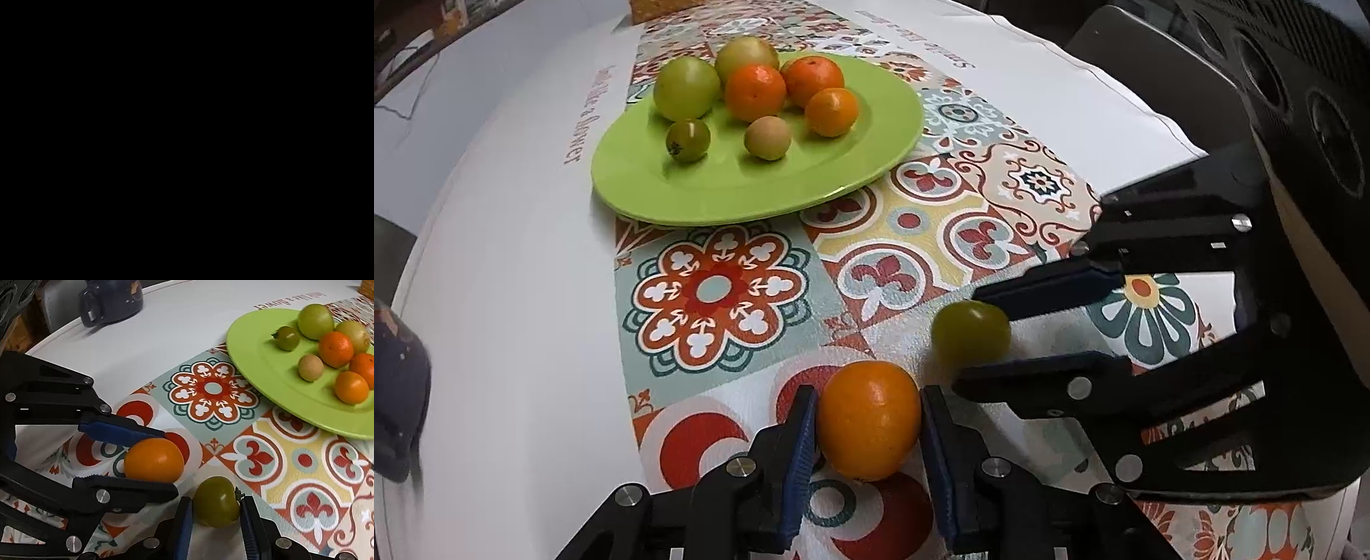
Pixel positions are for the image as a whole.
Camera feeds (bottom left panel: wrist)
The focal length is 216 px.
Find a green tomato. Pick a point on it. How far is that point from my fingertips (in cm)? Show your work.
Where the fingertips would meet: pixel (218, 504), depth ~ 12.9 cm
Green tomato: pixel (215, 501), depth ~ 10.4 cm
Ahead = object depth - fingertip depth = 10.4 - 12.9 = -2.5 cm
Right of the fingertips ~ -0.2 cm
Down from the fingertips ~ -0.8 cm
Total distance = sqrt(ahead**2 + right**2 + down**2) = sqrt((-2.5)**2 + (-0.2)**2 + (-0.8)**2) = 2.6 cm
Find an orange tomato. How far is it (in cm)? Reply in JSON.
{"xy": [154, 464], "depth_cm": 11.5}
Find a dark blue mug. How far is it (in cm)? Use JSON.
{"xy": [114, 296], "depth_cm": 22.4}
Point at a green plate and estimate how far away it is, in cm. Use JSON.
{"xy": [283, 379], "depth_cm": 18.2}
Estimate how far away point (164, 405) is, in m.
0.173
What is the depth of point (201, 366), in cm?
20.0
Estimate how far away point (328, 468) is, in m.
0.145
